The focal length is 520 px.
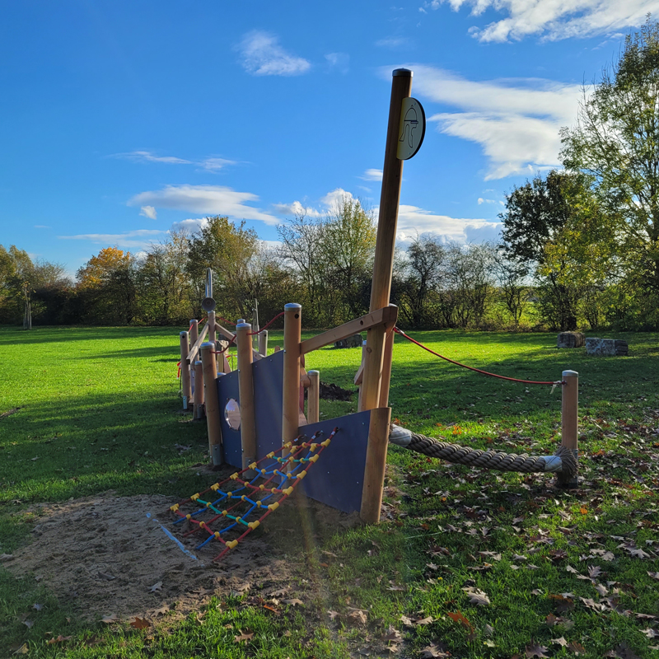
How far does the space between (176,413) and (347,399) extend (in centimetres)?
331

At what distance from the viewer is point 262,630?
3156 millimetres

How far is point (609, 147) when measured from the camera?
20.3 meters

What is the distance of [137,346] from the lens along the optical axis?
80.9 ft

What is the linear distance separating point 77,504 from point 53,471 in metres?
1.41

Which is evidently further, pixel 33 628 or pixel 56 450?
pixel 56 450

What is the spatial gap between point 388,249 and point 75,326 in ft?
138

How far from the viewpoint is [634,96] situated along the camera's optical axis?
19.9 m

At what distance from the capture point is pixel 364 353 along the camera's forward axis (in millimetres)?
4605

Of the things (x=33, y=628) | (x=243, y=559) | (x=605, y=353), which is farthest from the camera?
(x=605, y=353)

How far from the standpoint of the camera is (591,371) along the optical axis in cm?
1360

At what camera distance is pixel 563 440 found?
17.5ft

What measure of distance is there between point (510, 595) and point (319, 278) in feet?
107

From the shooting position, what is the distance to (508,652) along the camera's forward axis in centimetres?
289

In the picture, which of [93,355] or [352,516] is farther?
[93,355]

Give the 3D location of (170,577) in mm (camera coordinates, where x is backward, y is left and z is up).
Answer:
(-3756, 1145, -1794)

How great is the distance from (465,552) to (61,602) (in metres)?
2.92

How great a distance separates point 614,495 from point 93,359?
1828cm

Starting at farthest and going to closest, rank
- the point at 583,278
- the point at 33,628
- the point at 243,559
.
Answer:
the point at 583,278 > the point at 243,559 > the point at 33,628

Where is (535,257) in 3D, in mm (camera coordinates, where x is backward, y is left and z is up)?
(-34625, -13685, 4799)

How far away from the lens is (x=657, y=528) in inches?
173

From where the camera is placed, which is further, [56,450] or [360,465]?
[56,450]

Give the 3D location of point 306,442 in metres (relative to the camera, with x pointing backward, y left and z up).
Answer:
(-4.77, 0.21, -1.04)
